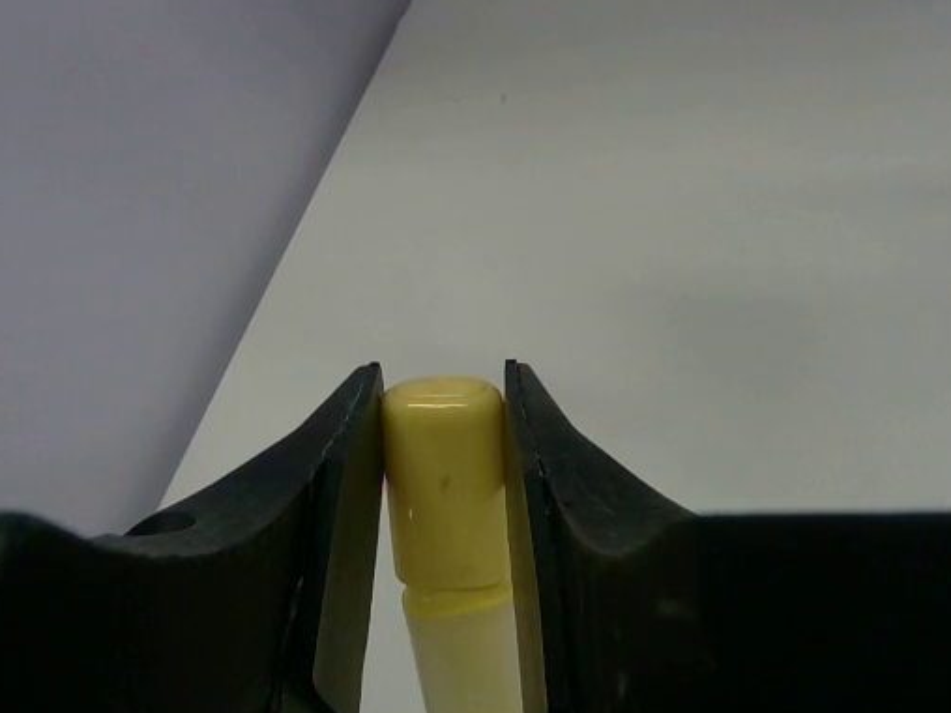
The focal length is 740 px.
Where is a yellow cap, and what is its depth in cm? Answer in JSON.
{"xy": [444, 472], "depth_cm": 13.8}
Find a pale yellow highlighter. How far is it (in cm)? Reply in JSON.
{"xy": [444, 423], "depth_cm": 13.6}
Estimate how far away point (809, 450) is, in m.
0.295
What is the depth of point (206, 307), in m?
0.615
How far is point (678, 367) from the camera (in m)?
0.349
